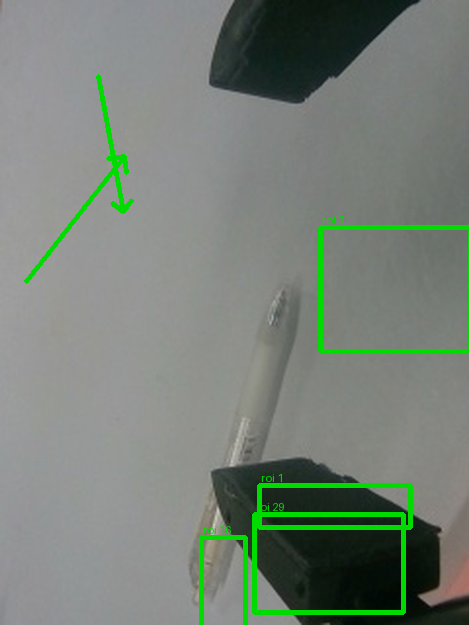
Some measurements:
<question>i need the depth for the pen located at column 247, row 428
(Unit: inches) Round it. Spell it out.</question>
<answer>seven inches</answer>
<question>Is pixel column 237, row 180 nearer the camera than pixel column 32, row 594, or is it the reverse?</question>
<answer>pixel column 237, row 180</answer>
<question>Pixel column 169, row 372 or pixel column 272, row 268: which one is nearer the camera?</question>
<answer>pixel column 272, row 268</answer>
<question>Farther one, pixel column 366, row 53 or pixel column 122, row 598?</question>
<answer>pixel column 122, row 598</answer>
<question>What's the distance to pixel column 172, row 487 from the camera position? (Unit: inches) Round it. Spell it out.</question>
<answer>eight inches</answer>
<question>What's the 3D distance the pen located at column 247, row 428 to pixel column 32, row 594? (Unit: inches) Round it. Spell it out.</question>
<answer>nine inches</answer>
